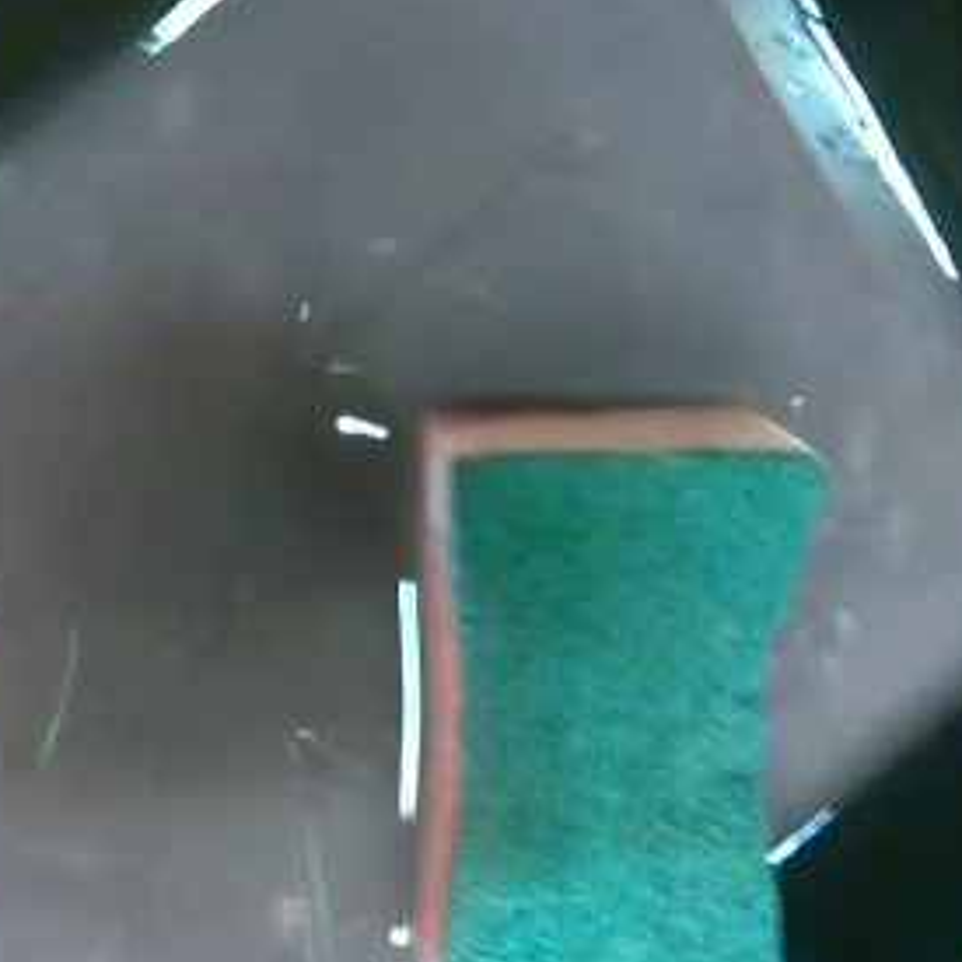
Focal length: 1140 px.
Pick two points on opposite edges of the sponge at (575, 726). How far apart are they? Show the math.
True span ≈ 5.2 cm
Endpoints: (433, 725), (765, 729)
Span in pixels = √((765 - 433)² + (729 - 725)²) = 332 px
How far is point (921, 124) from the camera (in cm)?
17.5
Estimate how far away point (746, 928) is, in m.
0.174
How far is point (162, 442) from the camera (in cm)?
16.6
